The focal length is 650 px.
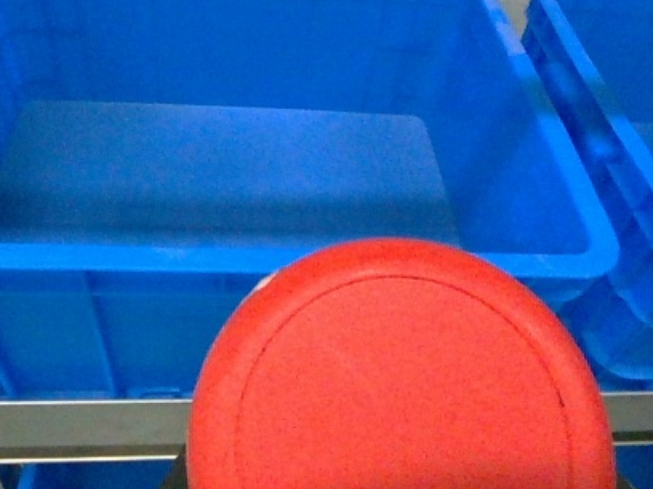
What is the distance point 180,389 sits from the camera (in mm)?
420

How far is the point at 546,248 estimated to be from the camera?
0.40 metres

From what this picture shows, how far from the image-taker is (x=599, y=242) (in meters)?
0.35

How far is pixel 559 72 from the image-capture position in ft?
1.59

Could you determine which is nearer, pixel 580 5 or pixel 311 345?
pixel 311 345

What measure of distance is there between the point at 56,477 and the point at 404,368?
0.89 meters

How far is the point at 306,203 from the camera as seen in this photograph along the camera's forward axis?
1.842 ft

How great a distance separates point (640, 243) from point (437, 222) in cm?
18.3

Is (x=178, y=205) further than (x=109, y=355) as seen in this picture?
Yes

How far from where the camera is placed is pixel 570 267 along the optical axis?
0.34m

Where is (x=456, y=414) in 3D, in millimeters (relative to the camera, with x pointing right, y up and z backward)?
(13, -17, -66)

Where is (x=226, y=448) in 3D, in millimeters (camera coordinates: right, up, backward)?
(-10, -20, -65)

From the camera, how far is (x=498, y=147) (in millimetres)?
474

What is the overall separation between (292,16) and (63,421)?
36.9cm

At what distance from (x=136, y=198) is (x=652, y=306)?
1.298ft

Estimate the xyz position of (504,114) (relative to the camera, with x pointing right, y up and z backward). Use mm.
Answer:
(130, 95, -466)

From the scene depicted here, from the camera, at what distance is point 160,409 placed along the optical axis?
420mm

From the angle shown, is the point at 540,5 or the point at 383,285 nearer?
the point at 383,285

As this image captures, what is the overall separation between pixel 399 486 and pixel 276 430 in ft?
0.04

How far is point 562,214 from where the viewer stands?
0.39 meters

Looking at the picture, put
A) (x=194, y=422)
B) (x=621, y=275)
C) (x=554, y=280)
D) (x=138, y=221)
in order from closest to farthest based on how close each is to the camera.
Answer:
(x=194, y=422) → (x=554, y=280) → (x=621, y=275) → (x=138, y=221)

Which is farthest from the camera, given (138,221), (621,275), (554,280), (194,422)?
(138,221)
